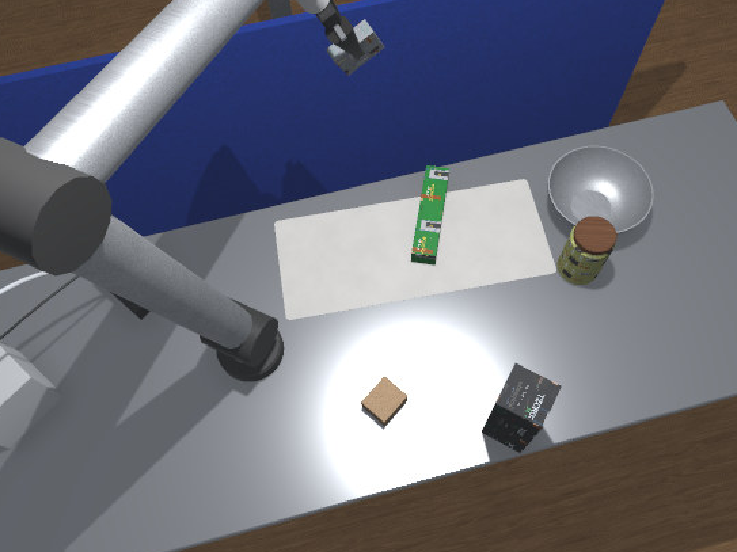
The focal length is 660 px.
> how far away is the box at (430, 216) from the spot at (263, 349)
16.2 in
> From the camera, how far is the box at (430, 216)?
50.2 in
> From the viewpoint of this shot, is the spot at (326, 18) under 20 in away?
no
> Which lies at the greater depth: the spot at (616, 171) or the spot at (205, 330)?
the spot at (616, 171)
> What's the camera's distance to the spot at (101, 145)?
23.1 in
